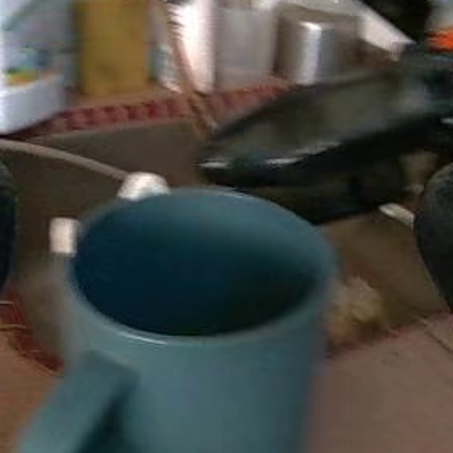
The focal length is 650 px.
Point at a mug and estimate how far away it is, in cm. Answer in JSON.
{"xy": [172, 424], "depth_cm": 17.4}
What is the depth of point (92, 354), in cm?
17.3
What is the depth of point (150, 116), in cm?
57.7
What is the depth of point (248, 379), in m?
0.17
